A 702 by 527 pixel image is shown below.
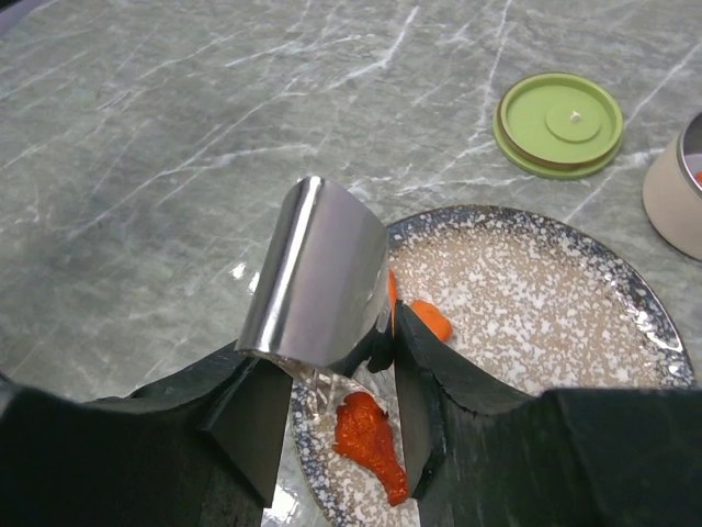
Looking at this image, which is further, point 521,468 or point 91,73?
point 91,73

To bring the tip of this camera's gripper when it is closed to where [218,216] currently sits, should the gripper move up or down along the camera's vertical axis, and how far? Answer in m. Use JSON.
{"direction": "up", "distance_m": 0.059}

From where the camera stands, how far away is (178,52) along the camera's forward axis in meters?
0.497

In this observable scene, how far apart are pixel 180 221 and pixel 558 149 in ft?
1.145

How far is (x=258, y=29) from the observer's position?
50.0 centimetres

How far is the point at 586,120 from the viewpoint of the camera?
385 millimetres

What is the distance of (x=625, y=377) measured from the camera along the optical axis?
11.67 inches

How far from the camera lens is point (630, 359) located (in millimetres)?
301

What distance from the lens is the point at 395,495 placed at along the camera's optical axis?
26.9 cm

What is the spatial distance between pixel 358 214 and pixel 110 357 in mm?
338

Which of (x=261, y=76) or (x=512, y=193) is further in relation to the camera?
(x=261, y=76)

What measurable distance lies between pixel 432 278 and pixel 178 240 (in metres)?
0.231

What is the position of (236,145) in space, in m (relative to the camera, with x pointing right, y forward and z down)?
(-0.123, 0.430, -0.116)

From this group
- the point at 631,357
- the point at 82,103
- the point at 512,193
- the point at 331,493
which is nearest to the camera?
the point at 331,493

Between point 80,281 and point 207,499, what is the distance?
0.389 metres

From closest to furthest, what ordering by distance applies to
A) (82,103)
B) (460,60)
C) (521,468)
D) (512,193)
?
(521,468) → (512,193) → (460,60) → (82,103)

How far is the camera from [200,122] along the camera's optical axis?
44.8 centimetres

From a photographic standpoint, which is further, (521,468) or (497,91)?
(497,91)

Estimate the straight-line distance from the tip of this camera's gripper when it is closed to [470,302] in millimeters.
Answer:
204

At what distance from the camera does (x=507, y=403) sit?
0.067 meters

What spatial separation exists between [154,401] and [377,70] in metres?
0.448

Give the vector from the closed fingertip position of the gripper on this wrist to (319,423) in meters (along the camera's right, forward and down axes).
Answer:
(-0.022, 0.153, 0.095)

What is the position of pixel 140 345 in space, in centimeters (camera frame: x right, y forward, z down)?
(-18.0, 35.4, 6.9)

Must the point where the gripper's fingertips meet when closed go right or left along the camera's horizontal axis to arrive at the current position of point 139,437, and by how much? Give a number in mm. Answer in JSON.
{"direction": "left", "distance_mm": 19}

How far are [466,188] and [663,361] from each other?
7.77 inches

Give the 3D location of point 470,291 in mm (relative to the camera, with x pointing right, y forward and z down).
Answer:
(86, 335, 23)

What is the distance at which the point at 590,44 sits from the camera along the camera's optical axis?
1.438 feet
